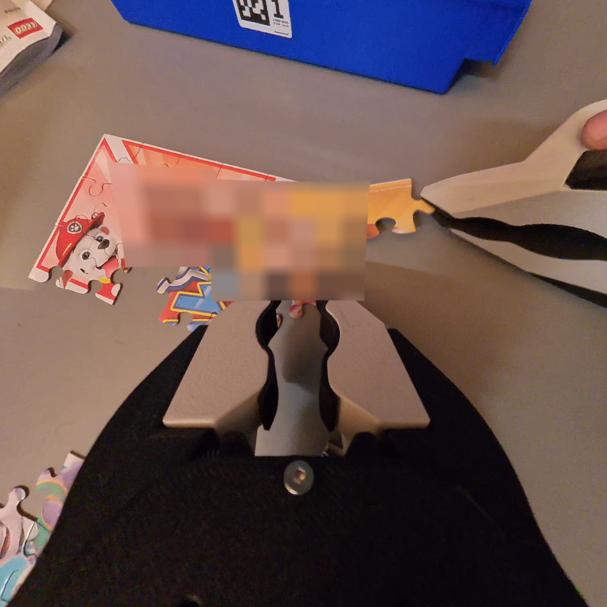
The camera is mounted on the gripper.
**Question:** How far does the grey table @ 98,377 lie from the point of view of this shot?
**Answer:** I'd say 15.6 centimeters.

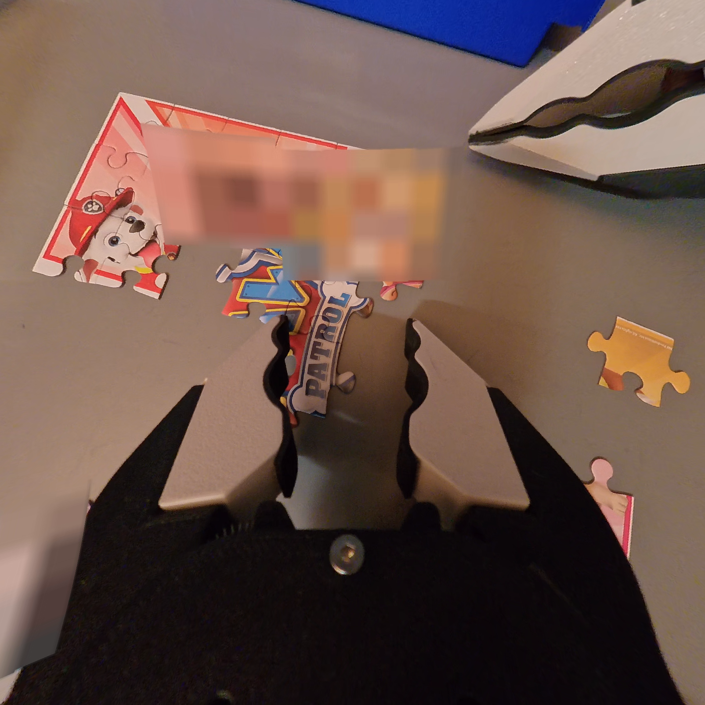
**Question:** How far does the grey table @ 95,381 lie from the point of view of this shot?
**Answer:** I'd say 14.4 centimeters.

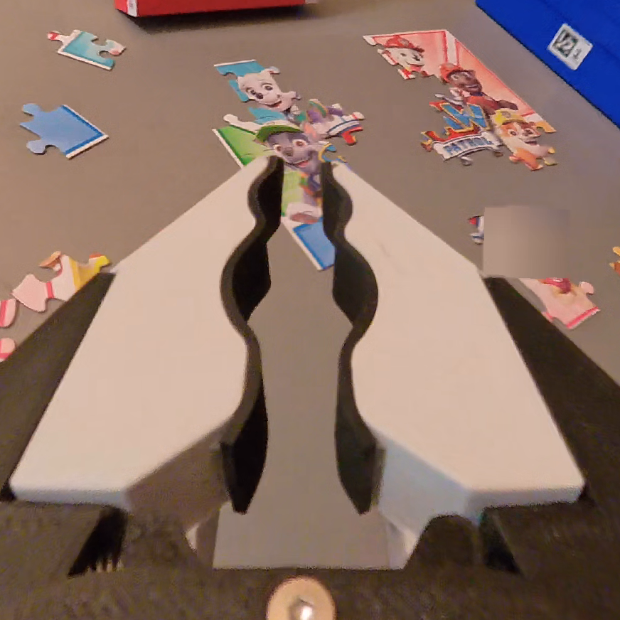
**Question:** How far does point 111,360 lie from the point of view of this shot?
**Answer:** I'd say 8.2 centimeters.

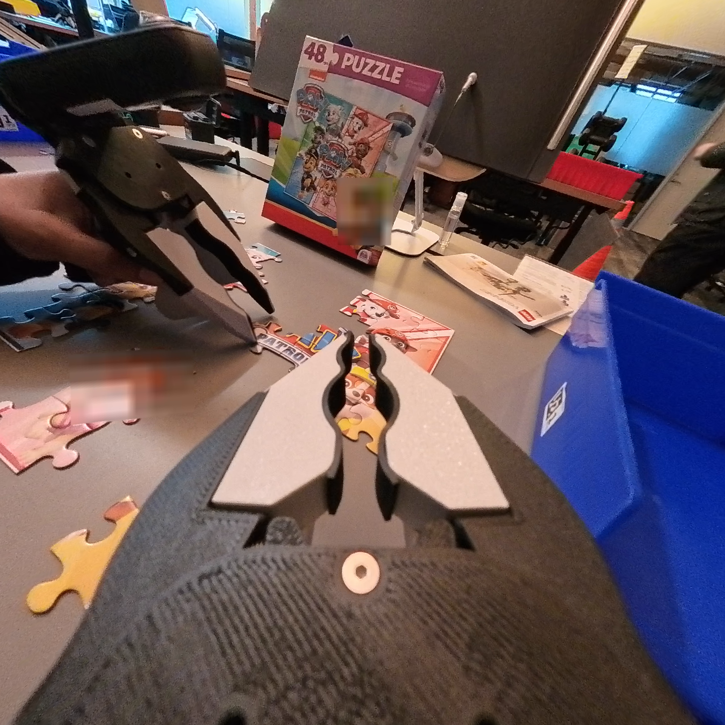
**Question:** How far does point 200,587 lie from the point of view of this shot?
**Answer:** I'd say 4.8 centimeters.

